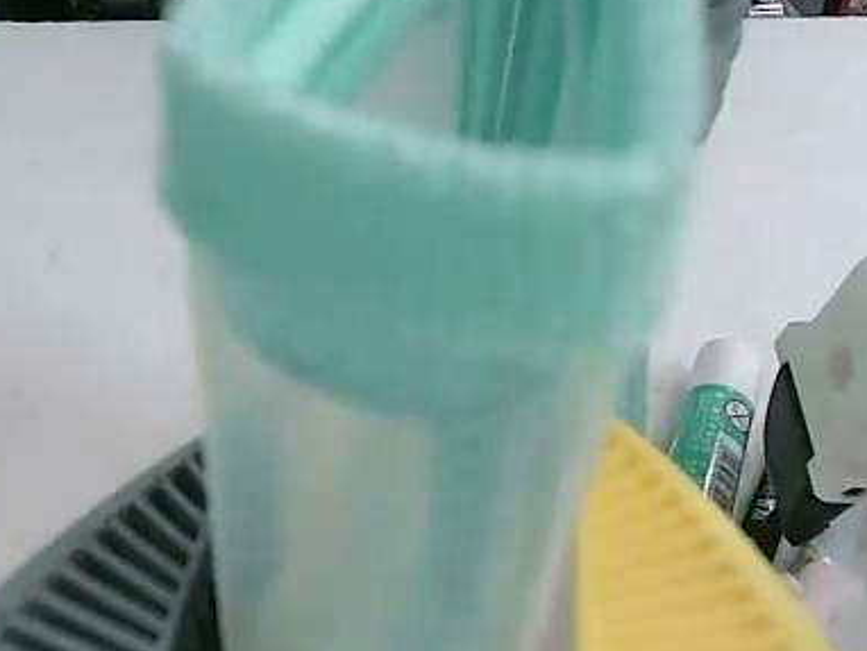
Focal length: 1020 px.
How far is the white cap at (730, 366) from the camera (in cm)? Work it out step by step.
Real span ~ 1.9 cm
Opposite edges: (697, 358), (760, 374)
Span in the image = sqrt((760 - 697)**2 + (374 - 358)**2) = 65 px
Distance from the camera = focal length * real span / span in the image = 1020 * 1.9 / 65 = 29.8 cm
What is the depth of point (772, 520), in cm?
26.5
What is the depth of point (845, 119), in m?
0.425
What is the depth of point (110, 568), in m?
0.099
